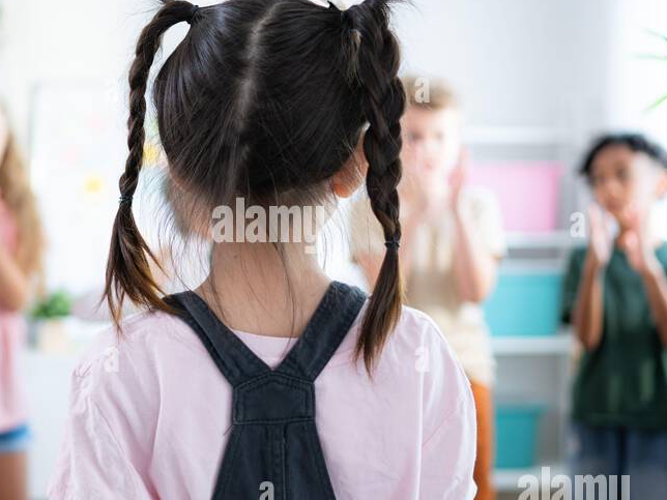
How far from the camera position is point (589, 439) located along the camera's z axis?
248 cm

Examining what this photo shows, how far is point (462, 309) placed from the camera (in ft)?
8.43

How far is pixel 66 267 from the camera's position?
4014mm

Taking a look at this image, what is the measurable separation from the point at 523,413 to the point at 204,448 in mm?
3163

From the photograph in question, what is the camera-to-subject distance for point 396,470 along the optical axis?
2.74ft

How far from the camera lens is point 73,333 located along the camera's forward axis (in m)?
3.80

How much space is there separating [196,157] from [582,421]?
1.81m

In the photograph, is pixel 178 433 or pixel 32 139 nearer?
pixel 178 433

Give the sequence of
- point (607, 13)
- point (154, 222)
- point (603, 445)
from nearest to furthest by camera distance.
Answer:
point (154, 222) < point (603, 445) < point (607, 13)

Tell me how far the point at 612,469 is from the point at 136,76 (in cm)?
187

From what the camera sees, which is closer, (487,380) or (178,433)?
(178,433)

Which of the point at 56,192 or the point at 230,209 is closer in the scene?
the point at 230,209

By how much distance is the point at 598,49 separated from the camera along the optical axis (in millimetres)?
4055

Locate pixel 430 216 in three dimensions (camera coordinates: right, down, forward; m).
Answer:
(0.24, -0.08, 2.64)

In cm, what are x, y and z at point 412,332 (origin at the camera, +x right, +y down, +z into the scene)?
(6, 7, 85)

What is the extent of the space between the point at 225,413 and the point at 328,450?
9 cm

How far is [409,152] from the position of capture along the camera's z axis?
2.50m

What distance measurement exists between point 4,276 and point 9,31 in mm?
1965

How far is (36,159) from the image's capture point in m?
3.99

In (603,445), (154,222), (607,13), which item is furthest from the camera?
(607,13)

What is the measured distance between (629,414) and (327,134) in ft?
5.77

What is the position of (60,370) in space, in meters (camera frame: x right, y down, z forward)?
(-0.96, 0.42, 3.66)

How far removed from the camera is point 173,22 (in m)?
0.90
